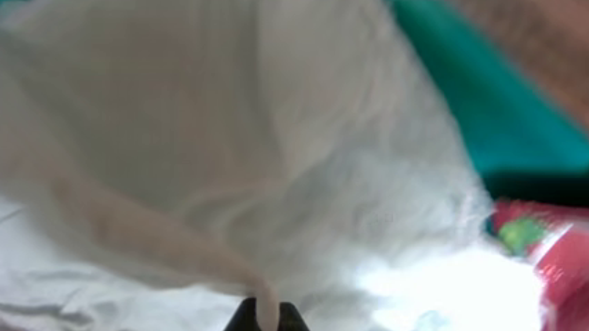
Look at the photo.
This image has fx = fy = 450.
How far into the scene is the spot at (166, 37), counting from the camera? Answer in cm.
8.8 cm.
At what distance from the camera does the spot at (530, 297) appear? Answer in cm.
10.8 cm.
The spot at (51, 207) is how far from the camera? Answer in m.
0.093 m.
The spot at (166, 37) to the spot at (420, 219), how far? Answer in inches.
2.7 in.
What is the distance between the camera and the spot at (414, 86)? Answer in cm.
9.7 cm.
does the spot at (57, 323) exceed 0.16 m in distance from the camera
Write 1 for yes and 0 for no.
0
